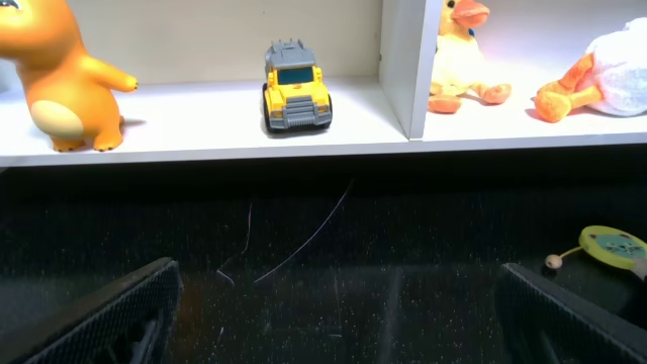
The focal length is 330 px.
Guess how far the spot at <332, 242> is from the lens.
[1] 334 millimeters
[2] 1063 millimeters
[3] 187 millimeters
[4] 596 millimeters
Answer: 1
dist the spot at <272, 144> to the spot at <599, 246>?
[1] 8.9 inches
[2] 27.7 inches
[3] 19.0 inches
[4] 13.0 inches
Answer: 4
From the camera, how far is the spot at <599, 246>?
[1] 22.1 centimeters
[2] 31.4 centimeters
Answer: 2
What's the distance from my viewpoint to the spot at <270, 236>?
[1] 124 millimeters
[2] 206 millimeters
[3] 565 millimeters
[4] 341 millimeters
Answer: 4
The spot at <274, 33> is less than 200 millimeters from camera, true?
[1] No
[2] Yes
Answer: 1
